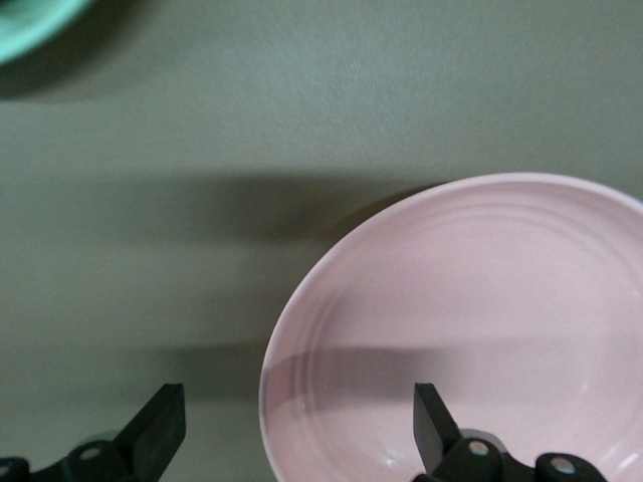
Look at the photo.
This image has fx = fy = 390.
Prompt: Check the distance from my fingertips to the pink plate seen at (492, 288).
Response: 95mm

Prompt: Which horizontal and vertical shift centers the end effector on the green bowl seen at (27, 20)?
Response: left 90mm, up 141mm

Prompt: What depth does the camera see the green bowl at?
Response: 132mm

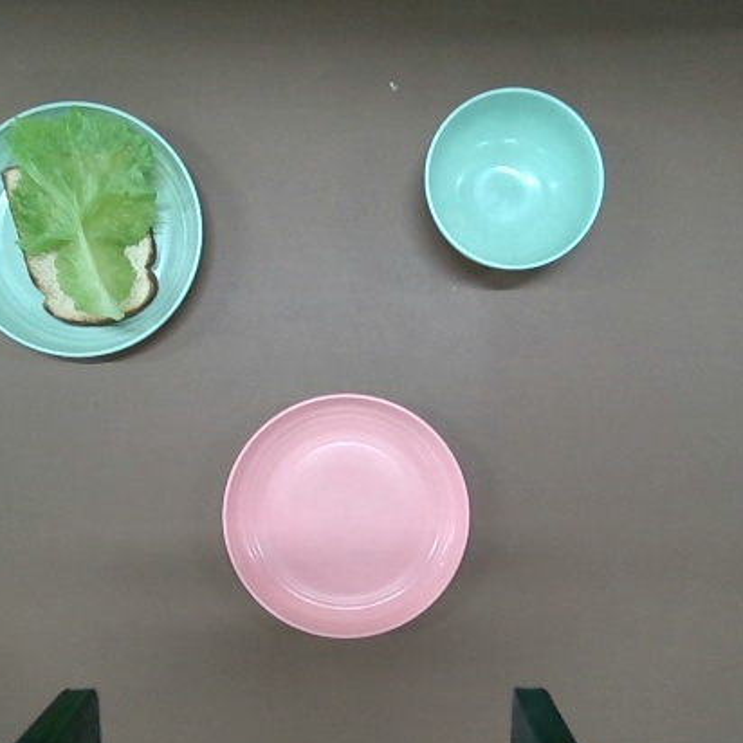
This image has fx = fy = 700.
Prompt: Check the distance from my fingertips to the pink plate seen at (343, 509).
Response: 415mm

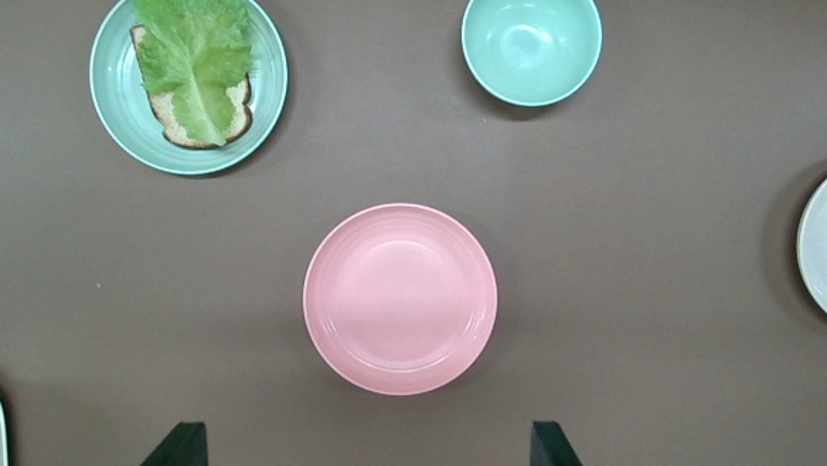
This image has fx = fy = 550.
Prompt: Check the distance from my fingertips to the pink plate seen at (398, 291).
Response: 414mm

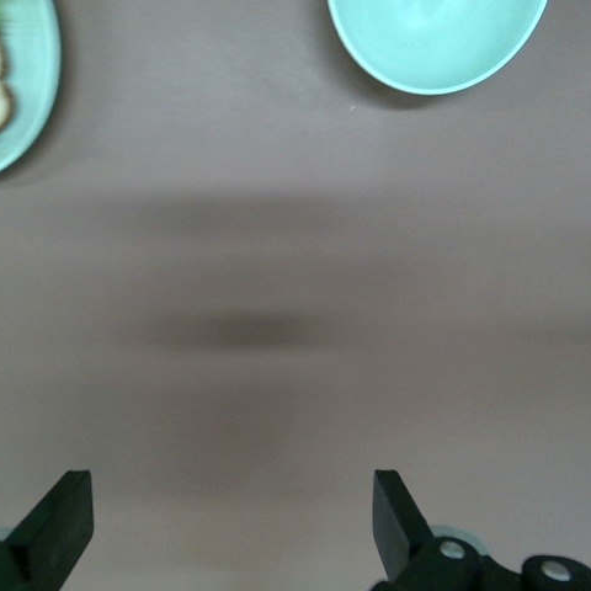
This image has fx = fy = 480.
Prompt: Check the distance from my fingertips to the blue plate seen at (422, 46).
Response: 307mm

